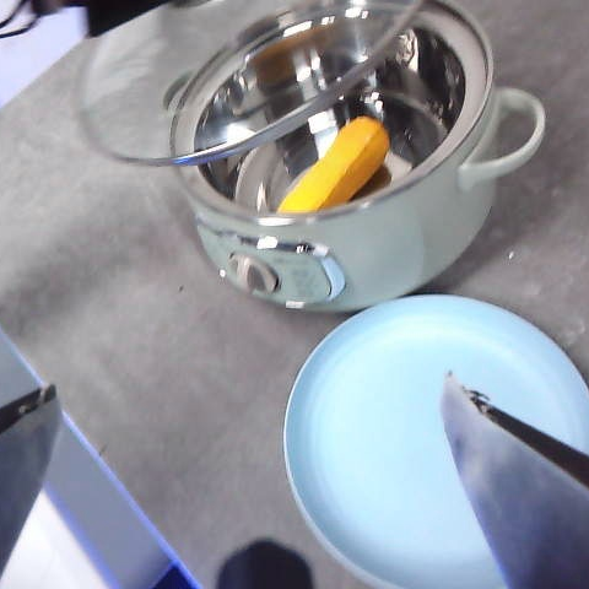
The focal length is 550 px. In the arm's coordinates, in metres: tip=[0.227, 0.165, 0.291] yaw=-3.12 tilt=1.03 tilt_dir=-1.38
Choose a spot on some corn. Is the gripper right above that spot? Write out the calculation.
Corn: pixel (357, 152)
Where the gripper would land: (367, 588)
Gap right in the image ≈ 0.034 m
Gap up in the image ≈ 0.282 m
Image right, in the arm's axes = (cos(yaw), sin(yaw)) = (cos(-3.12), sin(-3.12)) = (-1.000, -0.022)
Image up, in the arm's axes = (-sin(yaw), cos(yaw)) = (0.022, -1.000)
Move = gap right × image right + gap up × image up = 0.034 × (-1.000, -0.022) + 0.282 × (0.022, -1.000) = (-0.028, -0.283) m
Target = tip + move = (0.227, 0.165) + (-0.028, -0.283) = (0.199, -0.118) m
Length of the move = √((-0.028)² + (-0.283)²) = 0.284 m
Lined up (within 0.02 m)? 0.284 ≥ 0.02, so no
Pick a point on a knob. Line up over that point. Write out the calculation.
Knob: pixel (253, 275)
Where the gripper would land: (367, 588)
Gap right in the image ≈ -0.051 m
Gap up in the image ≈ 0.188 m
Image right, in the arm's axes = (cos(yaw), sin(yaw)) = (cos(-3.12), sin(-3.12)) = (-1.000, -0.022)
Image up, in the arm's axes = (-sin(yaw), cos(yaw)) = (0.022, -1.000)
Move = gap right × image right + gap up × image up = -0.051 × (-1.000, -0.022) + 0.188 × (0.022, -1.000) = (0.055, -0.187) m
Target = tip + move = (0.227, 0.165) + (0.055, -0.187) = (0.282, -0.022) m
Length of the move = √(0.055² + (-0.187)²) = 0.195 m
Lined up before moving (within 0.02 m)? 0.195 ≥ 0.02, so no
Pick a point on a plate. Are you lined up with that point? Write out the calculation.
Plate: pixel (376, 487)
Where the gripper would land: (367, 588)
Gap right in the image ≈ 0.013 m
Gap up in the image ≈ 0.059 m
Image right, in the arm's axes = (cos(yaw), sin(yaw)) = (cos(-3.12), sin(-3.12)) = (-1.000, -0.022)
Image up, in the arm's axes = (-sin(yaw), cos(yaw)) = (0.022, -1.000)
Move = gap right × image right + gap up × image up = 0.013 × (-1.000, -0.022) + 0.059 × (0.022, -1.000) = (-0.012, -0.059) m
Target = tip + move = (0.227, 0.165) + (-0.012, -0.059) = (0.215, 0.106) m
Length of the move = √((-0.012)² + (-0.059)²) = 0.060 m
Lined up (within 0.02 m)? 0.060 ≥ 0.02, so no
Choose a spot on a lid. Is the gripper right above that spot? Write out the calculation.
Lid: pixel (239, 68)
Where the gripper would land: (367, 588)
Gap right in the image ≈ -0.052 m
Gap up in the image ≈ 0.375 m
Image right, in the arm's axes = (cos(yaw), sin(yaw)) = (cos(-3.12), sin(-3.12)) = (-1.000, -0.022)
Image up, in the arm's axes = (-sin(yaw), cos(yaw)) = (0.022, -1.000)
Move = gap right × image right + gap up × image up = -0.052 × (-1.000, -0.022) + 0.375 × (0.022, -1.000) = (0.060, -0.374) m
Target = tip + move = (0.227, 0.165) + (0.060, -0.374) = (0.287, -0.209) m
Length of the move = √(0.060² + (-0.374)²) = 0.379 m
Lined up (within 0.02 m)? 0.379 ≥ 0.02, so no
